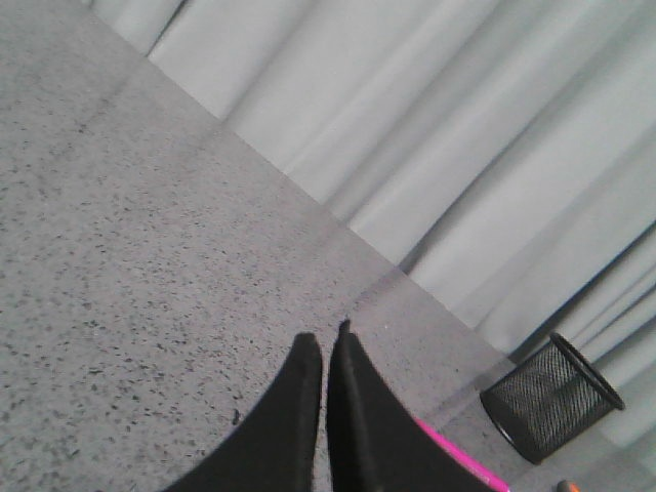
Given the bin at pixel column 551, row 398 and pixel column 40, row 196, the farther one from the lens is the bin at pixel column 551, row 398.
Pixel column 467, row 463 is at a depth of 0.35 meters.
Seen from the camera, pixel column 216, row 303 lies at a depth of 0.30 meters.
The distance from the camera to pixel column 90, row 228 comes out to 0.27 meters.
The nearer to the camera, of pixel column 518, row 475 and pixel column 310, row 45, is pixel column 518, row 475.
